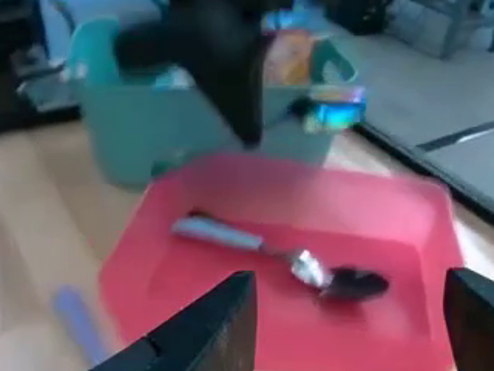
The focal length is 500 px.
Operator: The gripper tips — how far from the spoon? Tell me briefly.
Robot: Straight-line range from the fingertips to the spoon: 314 millimeters.
